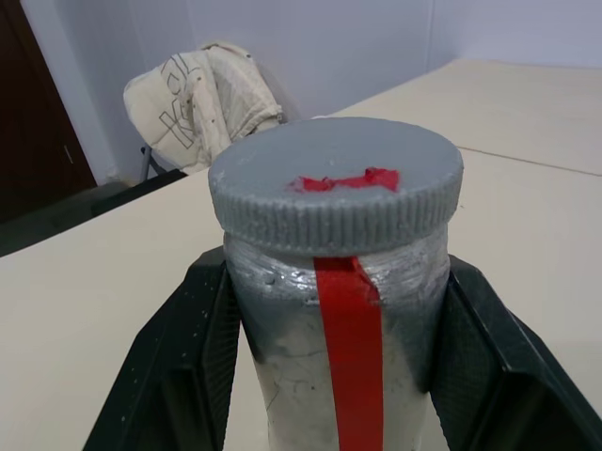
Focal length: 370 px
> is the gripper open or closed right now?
Partly open, fingers around an object
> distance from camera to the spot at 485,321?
6.1cm
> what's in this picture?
A wrapped container with a ridged grey cap and a red stripe sits between two black gripper fingers, with a pale table and an off-white cloth item with dark lettering behind it.
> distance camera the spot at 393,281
6.1cm
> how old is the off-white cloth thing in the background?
Can't tell from the photo
